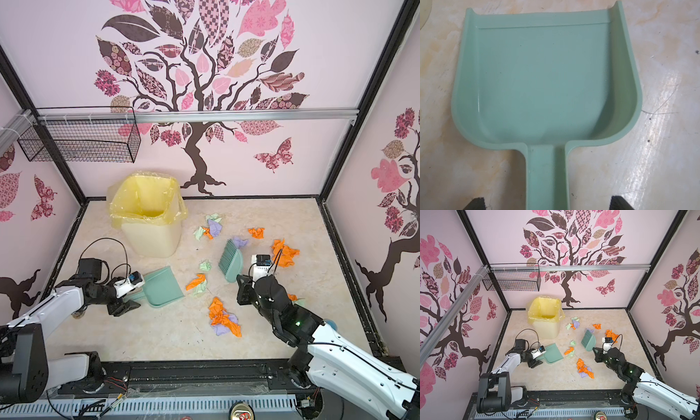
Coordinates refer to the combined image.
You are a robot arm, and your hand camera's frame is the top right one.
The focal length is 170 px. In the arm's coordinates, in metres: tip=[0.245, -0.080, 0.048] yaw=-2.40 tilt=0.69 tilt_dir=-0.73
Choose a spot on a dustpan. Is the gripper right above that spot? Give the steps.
Dustpan: at (545, 77)
Where the gripper would land: (545, 204)
Offset right in the image ~ -0.002 m
Offset up in the image ~ 0.093 m
Image right, in the arm's axes = (cos(yaw), sin(yaw)) = (cos(-2.40), sin(-2.40)) = (-0.737, -0.675)
Image up, in the arm's axes = (-sin(yaw), cos(yaw)) = (0.675, -0.737)
Move = offset right * image right + offset up * image up = -0.002 * (-0.737, -0.675) + 0.093 * (0.675, -0.737) = (0.064, -0.067) m
New position = tip + move = (0.245, -0.080) + (0.064, -0.067) = (0.309, -0.147) m
Length of the move = sqrt(0.064**2 + (-0.067)**2) = 0.093 m
Lined up (within 0.02 m)? 0.093 >= 0.02, so no
